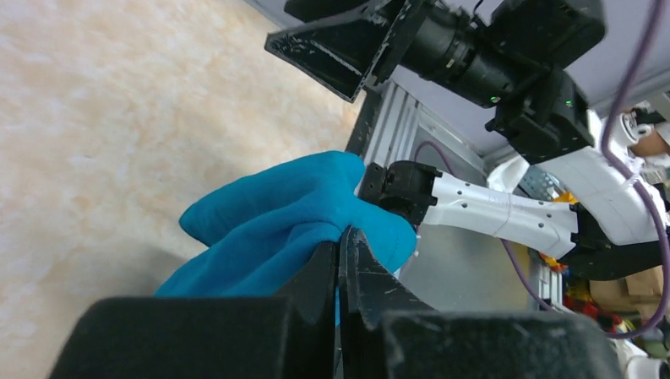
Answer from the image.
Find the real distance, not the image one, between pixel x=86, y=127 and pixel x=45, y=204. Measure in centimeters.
10.4 cm.

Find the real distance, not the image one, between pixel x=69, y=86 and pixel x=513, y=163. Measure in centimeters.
82.4 cm.

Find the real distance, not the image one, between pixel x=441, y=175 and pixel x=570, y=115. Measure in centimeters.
20.6 cm.

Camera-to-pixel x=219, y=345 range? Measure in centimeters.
3.1 cm.

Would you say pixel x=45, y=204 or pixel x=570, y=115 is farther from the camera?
Pixel x=45, y=204.

